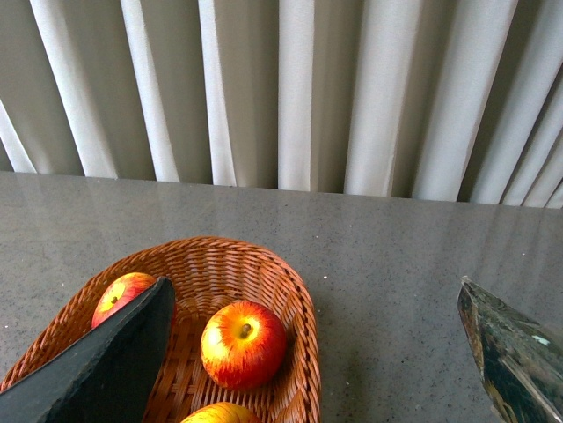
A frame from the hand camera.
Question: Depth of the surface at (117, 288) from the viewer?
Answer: Looks like 0.332 m.

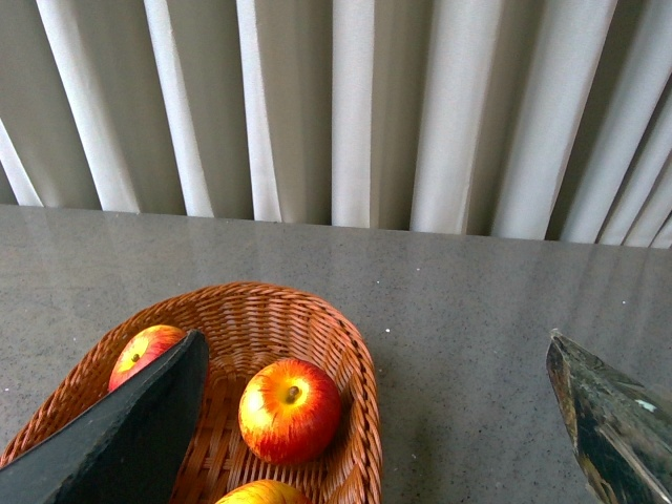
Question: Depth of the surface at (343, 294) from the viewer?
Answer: Looks like 0.524 m.

